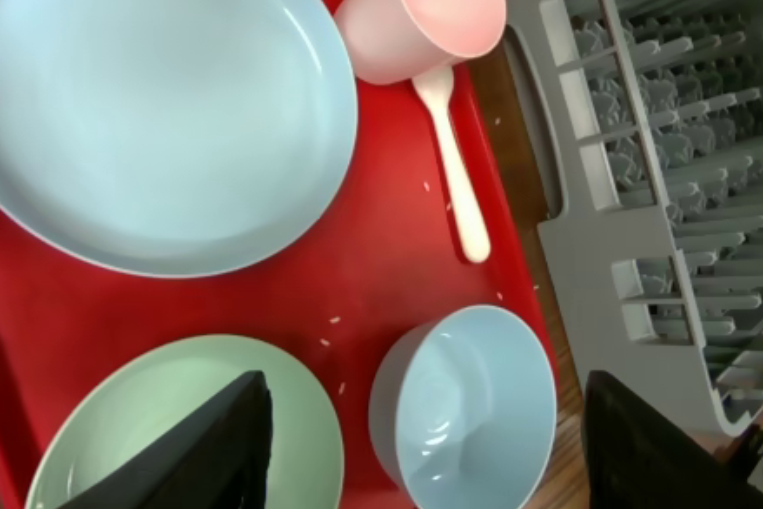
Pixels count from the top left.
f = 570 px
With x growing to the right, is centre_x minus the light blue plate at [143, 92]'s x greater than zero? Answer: Yes.
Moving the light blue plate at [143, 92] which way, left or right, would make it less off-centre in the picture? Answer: Right.
